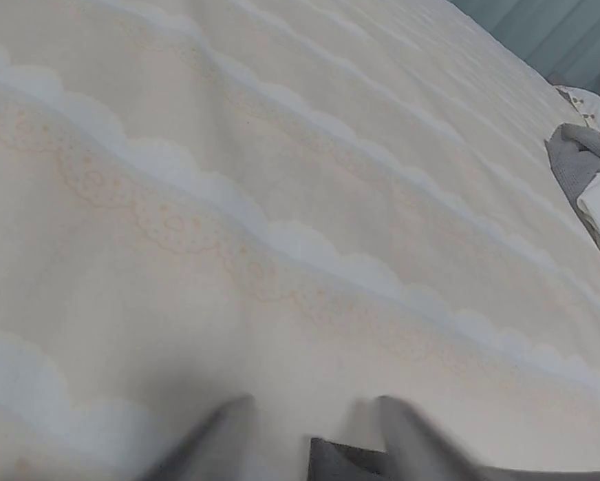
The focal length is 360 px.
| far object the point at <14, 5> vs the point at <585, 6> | the point at <585, 6> |
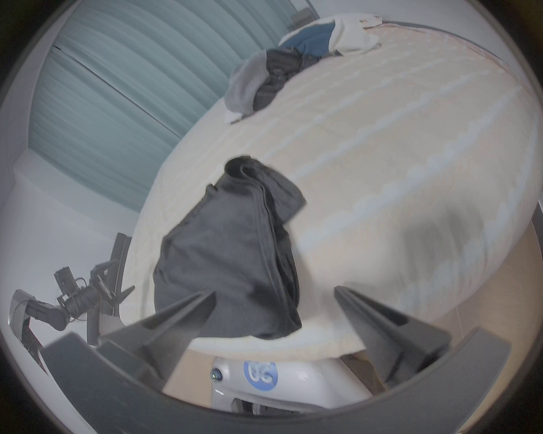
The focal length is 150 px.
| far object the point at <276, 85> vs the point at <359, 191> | the point at <276, 85> |
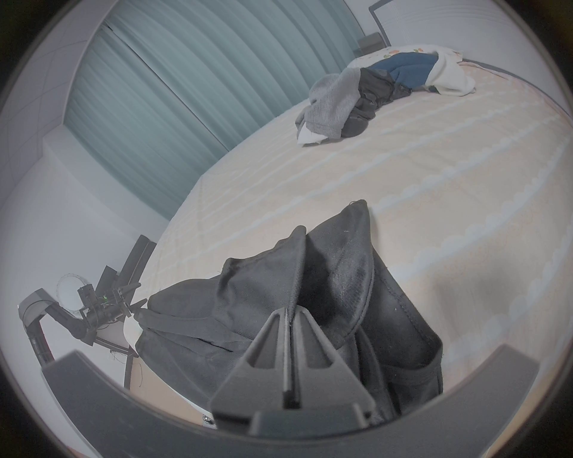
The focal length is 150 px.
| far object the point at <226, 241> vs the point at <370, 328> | the point at <226, 241> |
